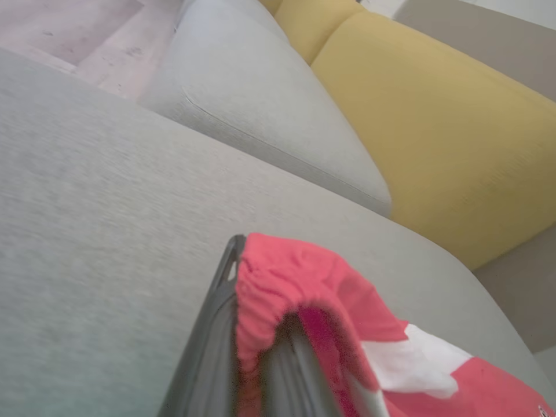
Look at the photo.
What distance is pixel x=101, y=73 from the camera at in cm?
=> Its depth is about 95.3 centimeters.
Does the photo show a yellow backrest?
=> yep
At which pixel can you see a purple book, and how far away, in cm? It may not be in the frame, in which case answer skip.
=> skip
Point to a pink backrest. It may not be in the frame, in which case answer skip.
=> skip
